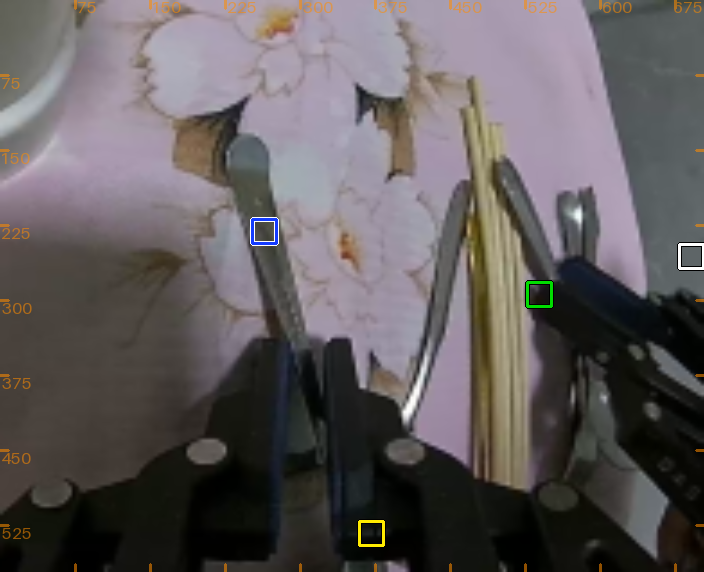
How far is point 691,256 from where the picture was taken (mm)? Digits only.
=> 619
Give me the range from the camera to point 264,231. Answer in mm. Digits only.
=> 127
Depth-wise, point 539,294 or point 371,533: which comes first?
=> point 371,533
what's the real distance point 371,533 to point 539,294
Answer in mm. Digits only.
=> 152
